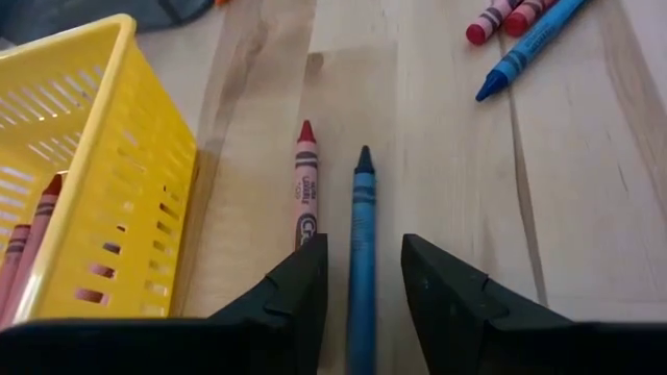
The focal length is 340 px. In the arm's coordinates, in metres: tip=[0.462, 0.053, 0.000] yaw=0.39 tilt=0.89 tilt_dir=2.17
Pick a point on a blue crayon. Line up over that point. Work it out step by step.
Blue crayon: pixel (363, 250)
Going straight down, the gripper lands at: (367, 249)
Gap right in the image ≈ -0.001 m
Gap up in the image ≈ -0.001 m
Image right, in the arm's axes = (cos(yaw), sin(yaw)) = (cos(0.39), sin(0.39)) = (0.925, 0.380)
Image up, in the arm's axes = (-sin(yaw), cos(yaw)) = (-0.380, 0.925)
Move = gap right × image right + gap up × image up = -0.001 × (0.925, 0.380) + (-0.001) × (-0.380, 0.925) = (-0.001, -0.001) m
Target = tip + move = (0.462, 0.053) + (-0.001, -0.001) = (0.461, 0.052) m
Distance to move = √((-0.001)² + (-0.001)²) = 0.001 m
Already lined up (within 0.02 m)? 0.001 < 0.02, so yes
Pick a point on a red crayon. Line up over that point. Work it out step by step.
Red crayon: pixel (303, 196)
Going straight down, the gripper lands at: (367, 249)
Gap right in the image ≈ -0.022 m
Gap up in the image ≈ 0.022 m
Image right, in the arm's axes = (cos(yaw), sin(yaw)) = (cos(0.39), sin(0.39)) = (0.925, 0.380)
Image up, in the arm's axes = (-sin(yaw), cos(yaw)) = (-0.380, 0.925)
Move = gap right × image right + gap up × image up = -0.022 × (0.925, 0.380) + 0.022 × (-0.380, 0.925) = (-0.029, 0.012) m
Target = tip + move = (0.462, 0.053) + (-0.029, 0.012) = (0.433, 0.065) m
Distance to move = √((-0.029)² + 0.012²) = 0.031 m
Already lined up (within 0.02 m)? 0.031 ≥ 0.02, so no
